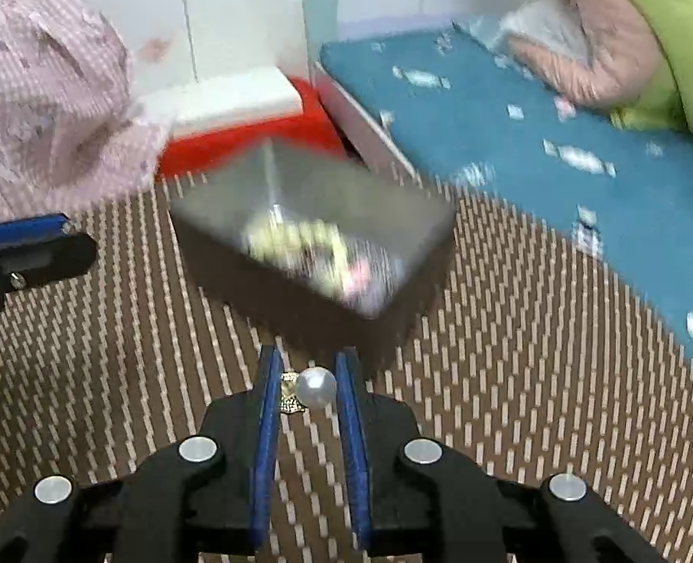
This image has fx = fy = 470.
<question>Compared to pixel column 556, row 321, how much farther from the lens is pixel column 605, row 34, in mm?</question>
<answer>about 683 mm</answer>
<question>distance camera pixel column 103, row 255
Report lengths in mm.</question>
<answer>about 330 mm</answer>
<question>From the camera, how far is pixel column 440, row 398, in mm?</question>
<answer>about 245 mm</answer>
<question>Work out how far pixel column 343, row 68 is from the camera's viewpoint. Report lengths in mm.</question>
<answer>about 1287 mm</answer>
